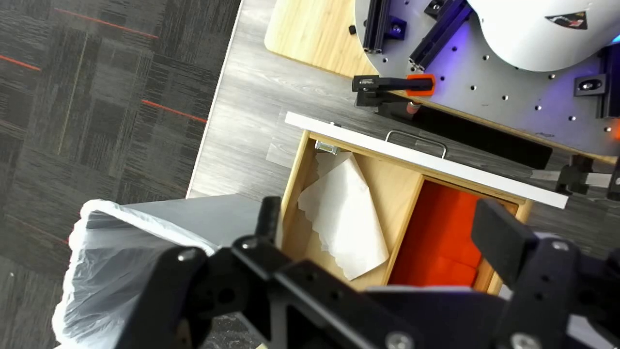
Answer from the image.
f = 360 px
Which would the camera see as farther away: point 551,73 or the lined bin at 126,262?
The farther one is the lined bin at 126,262.
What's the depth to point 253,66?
Point 253,66 sits about 4.8 ft away.
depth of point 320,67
1.8 ft, roughly.
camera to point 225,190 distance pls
5.0 ft, roughly.
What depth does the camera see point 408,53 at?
Maybe 1.6 ft.
